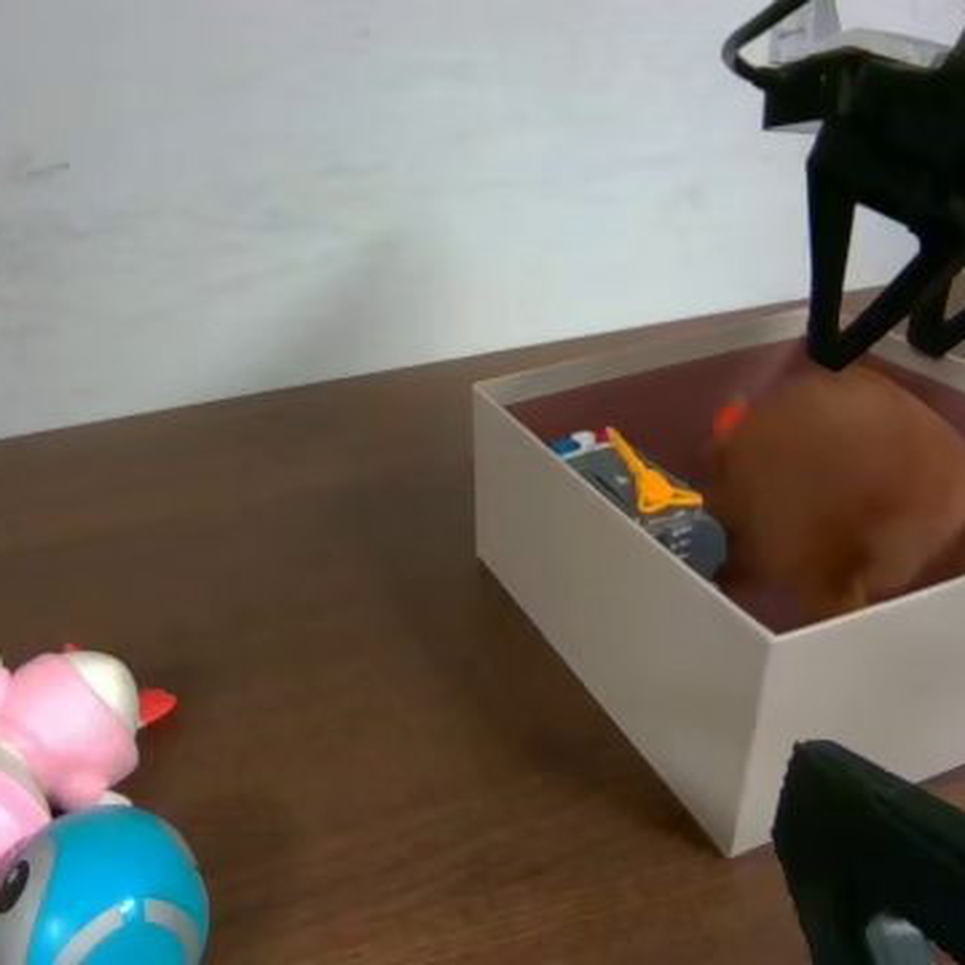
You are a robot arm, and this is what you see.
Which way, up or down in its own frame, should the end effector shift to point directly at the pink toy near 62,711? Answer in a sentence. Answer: In the tool frame, pointing straight at the pink toy near 62,711 requires the gripper to move down.
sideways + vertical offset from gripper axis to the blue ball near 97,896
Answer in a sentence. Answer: Aligning the claw with the blue ball near 97,896 in the gripper frame takes 6.9 centimetres left and 11.9 centimetres down.
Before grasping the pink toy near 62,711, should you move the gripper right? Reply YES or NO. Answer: NO.
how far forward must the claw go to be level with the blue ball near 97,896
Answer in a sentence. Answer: The forward offset of the blue ball near 97,896 from the gripper's fingertips along the approach axis is 8.1 centimetres.
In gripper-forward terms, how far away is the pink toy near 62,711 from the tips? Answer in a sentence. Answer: The remaining forward travel before the fingers are even with the pink toy near 62,711 is 16.7 centimetres.
